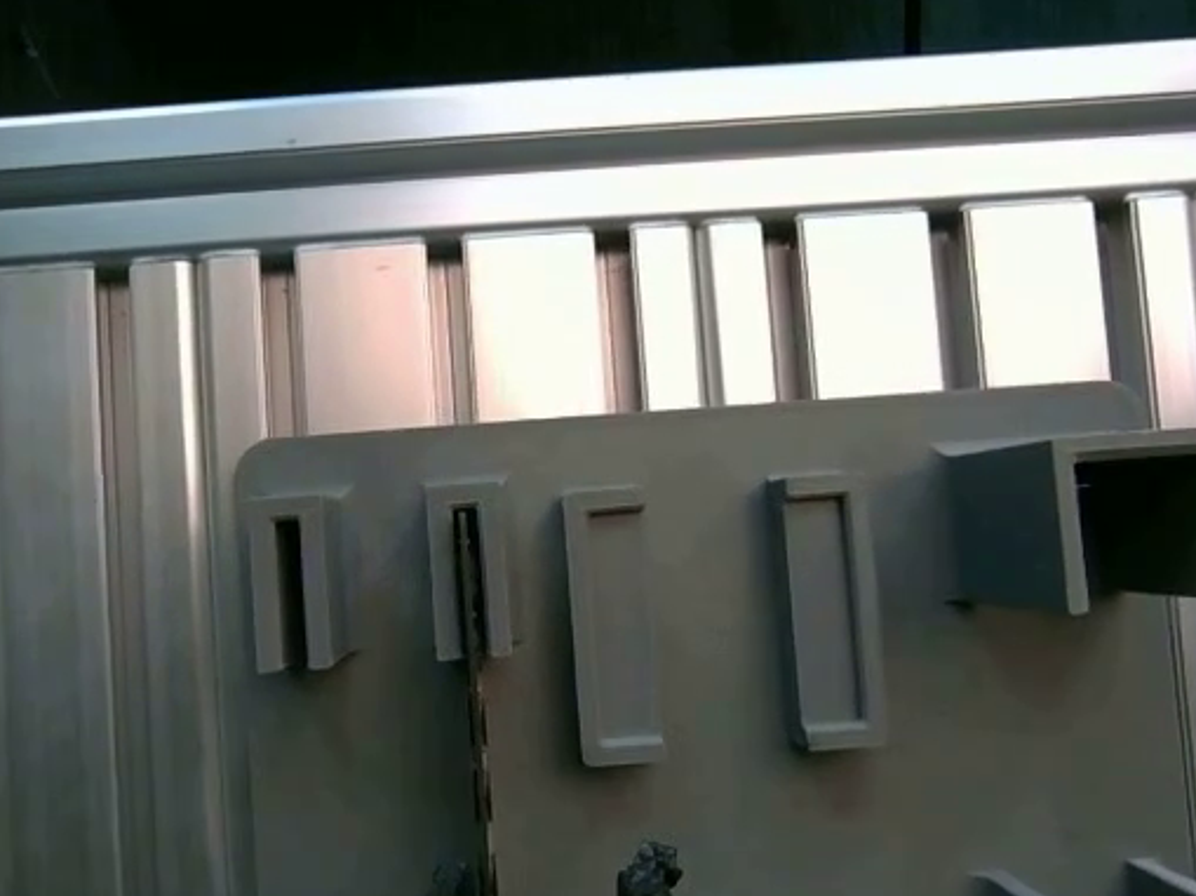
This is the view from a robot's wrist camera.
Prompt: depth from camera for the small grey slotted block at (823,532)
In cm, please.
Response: 20.1 centimeters

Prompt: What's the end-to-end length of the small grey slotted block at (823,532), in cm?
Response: 5.8 centimeters

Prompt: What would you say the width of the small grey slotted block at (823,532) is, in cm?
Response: 2.0 centimeters

